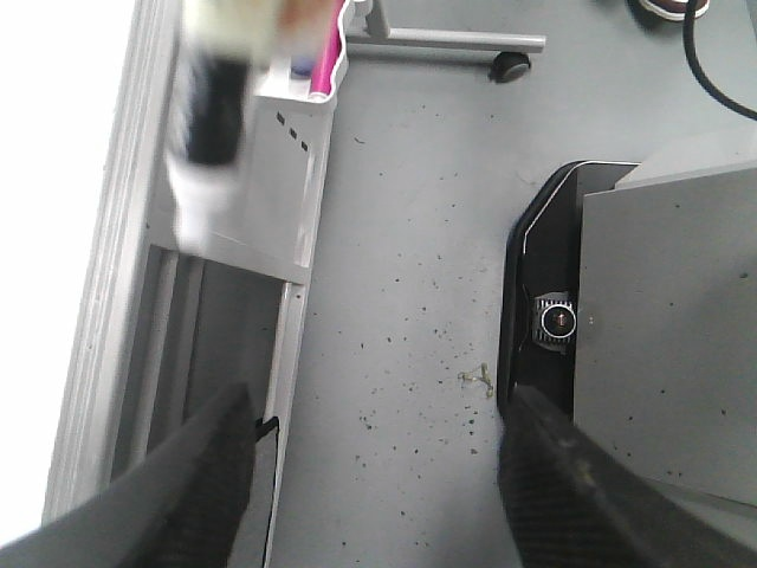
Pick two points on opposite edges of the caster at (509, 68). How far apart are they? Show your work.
True size ~ 6.8 cm
Endpoints: (491, 68), (530, 68)
Apparent size = 530 - 491 = 39 px
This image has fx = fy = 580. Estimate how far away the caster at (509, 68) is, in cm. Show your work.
Depth = focal length * true size / apparent size = 580 * 6.8 / 39 = 101.1 cm
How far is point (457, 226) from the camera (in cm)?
102.6
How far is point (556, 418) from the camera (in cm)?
9.8
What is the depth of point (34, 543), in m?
0.062
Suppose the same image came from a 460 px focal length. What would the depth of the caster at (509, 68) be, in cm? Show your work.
Depth = focal length * true size / apparent size = 460 * 6.8 / 39 = 80.2 cm
